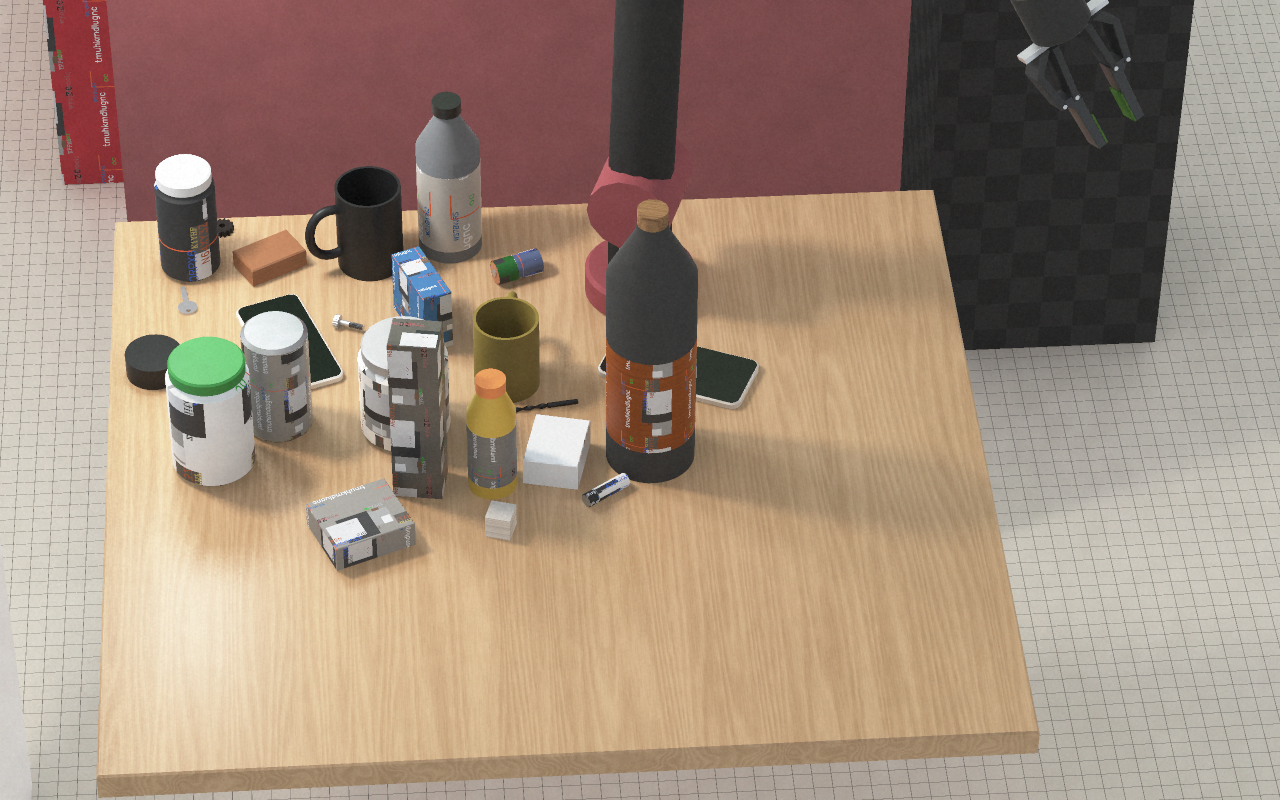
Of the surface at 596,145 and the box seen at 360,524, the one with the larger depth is the surface at 596,145.
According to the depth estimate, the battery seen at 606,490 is 4.13 meters from the camera.
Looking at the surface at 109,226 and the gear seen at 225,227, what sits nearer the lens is the gear seen at 225,227.
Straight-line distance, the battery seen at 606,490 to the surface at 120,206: 1.87 meters.
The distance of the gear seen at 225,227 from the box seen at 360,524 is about 0.50 meters.
